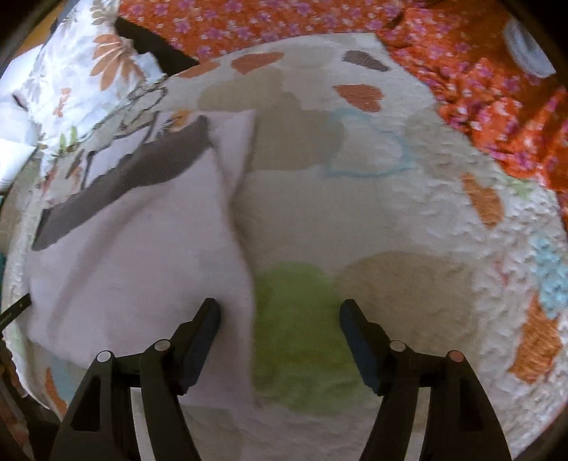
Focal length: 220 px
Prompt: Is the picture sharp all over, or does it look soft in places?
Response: It looks somewhat soft and slightly blurry rather than crisp all over.

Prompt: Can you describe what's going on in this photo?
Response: Dark gripper fingers are held over a bed with a patterned cover, where a piece of pale cloth with a dark band is laid out.

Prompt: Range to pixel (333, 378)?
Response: approximately 10.8cm

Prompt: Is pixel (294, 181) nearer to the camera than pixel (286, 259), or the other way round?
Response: pixel (286, 259)

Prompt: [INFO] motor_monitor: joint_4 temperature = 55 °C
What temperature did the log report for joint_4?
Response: The log reported 55 °C for joint_4.

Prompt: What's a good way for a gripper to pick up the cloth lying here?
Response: Pinch a raised fold or an edge of the cloth and lift slowly, taking care not to catch the cover underneath.

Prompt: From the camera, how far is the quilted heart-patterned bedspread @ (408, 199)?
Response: approximately 14.7cm

